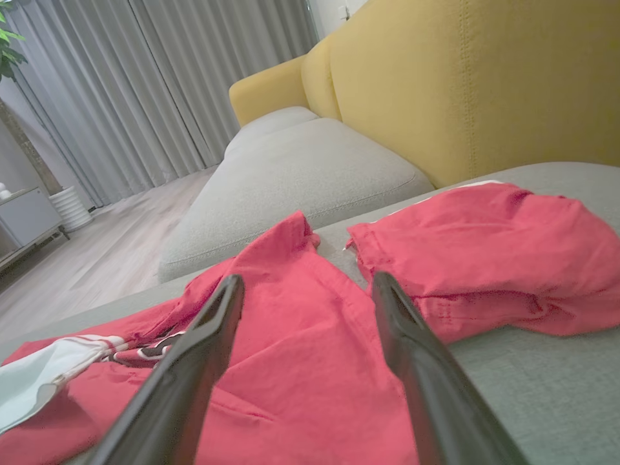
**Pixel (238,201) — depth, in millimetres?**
Around 675 mm.

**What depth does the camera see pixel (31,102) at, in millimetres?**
Roughly 3157 mm from the viewpoint.

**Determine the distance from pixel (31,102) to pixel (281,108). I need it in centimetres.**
Roughly 264.1 cm in a straight line.

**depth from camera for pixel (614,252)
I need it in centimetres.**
Estimated at 17.9 cm.

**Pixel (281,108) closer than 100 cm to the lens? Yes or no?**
No.

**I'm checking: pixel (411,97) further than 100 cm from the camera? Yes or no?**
No.

